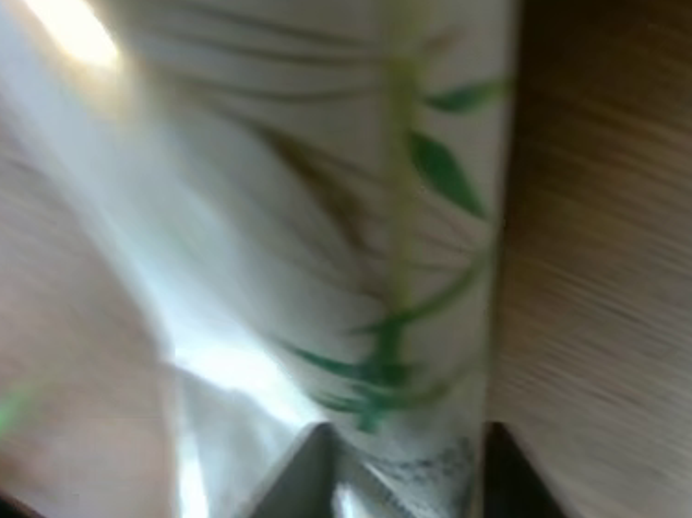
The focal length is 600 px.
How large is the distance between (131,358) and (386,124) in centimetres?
13.3

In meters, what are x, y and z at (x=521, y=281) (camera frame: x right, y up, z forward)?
(0.028, -0.004, 0.093)

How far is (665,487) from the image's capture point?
0.352 feet

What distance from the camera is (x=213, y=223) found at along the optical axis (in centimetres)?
10.7

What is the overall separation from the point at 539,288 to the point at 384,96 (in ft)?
0.13

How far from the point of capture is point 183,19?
8.0 centimetres

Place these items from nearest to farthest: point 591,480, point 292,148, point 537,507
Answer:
point 537,507 < point 292,148 < point 591,480

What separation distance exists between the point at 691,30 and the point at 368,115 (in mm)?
38

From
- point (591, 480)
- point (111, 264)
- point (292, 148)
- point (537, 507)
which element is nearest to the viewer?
point (537, 507)

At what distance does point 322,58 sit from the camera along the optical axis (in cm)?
7.4

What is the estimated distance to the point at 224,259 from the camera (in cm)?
11.1

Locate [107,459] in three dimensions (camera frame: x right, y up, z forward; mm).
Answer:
(-95, -81, 254)

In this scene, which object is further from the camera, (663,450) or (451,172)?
(663,450)

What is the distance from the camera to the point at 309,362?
116 millimetres

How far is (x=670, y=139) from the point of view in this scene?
0.07 metres

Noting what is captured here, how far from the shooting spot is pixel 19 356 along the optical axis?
224 millimetres

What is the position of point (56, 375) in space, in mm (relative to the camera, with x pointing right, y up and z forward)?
(-100, -40, 219)

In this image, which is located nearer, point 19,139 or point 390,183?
point 390,183

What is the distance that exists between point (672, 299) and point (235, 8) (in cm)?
7.1

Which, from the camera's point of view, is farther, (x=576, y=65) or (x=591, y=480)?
(x=591, y=480)

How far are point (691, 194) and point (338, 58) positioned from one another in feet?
0.15

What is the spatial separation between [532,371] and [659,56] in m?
0.06

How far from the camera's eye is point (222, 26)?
7.8 cm
